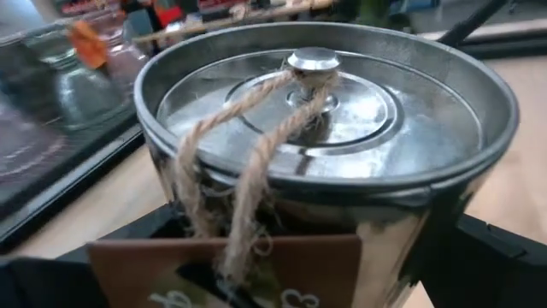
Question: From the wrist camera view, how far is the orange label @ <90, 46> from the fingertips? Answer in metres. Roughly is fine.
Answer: The gap is 0.33 metres.

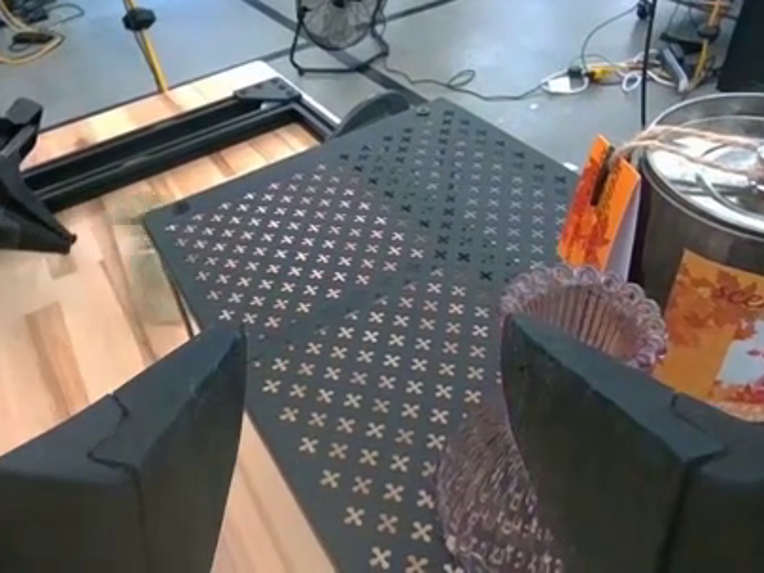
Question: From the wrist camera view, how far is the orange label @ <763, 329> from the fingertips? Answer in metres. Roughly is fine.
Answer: The gap is 0.13 metres.

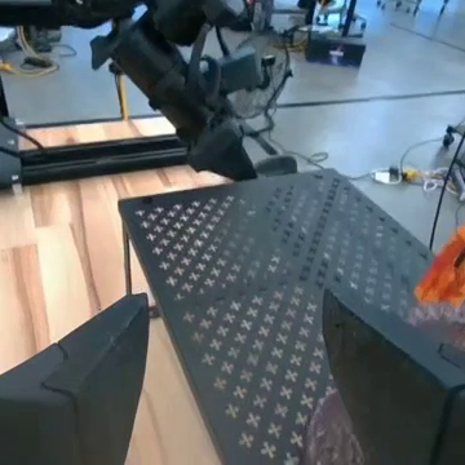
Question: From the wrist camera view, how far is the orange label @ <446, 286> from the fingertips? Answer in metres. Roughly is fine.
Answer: The gap is 0.15 metres.

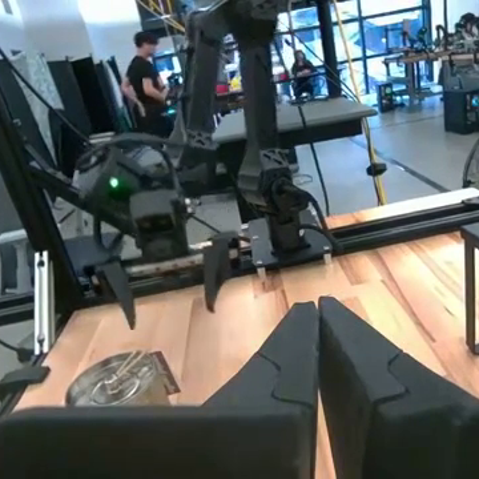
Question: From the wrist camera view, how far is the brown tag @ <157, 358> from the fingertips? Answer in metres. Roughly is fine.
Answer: The gap is 0.31 metres.

